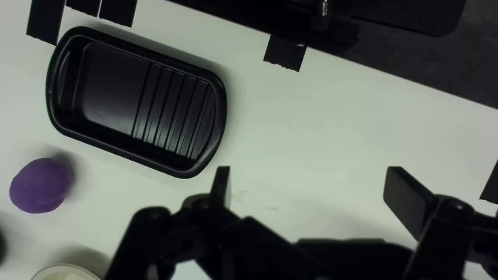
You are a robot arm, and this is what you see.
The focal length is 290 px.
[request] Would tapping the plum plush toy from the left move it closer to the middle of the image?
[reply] Yes.
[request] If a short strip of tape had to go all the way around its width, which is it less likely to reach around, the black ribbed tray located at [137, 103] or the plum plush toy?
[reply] The black ribbed tray.
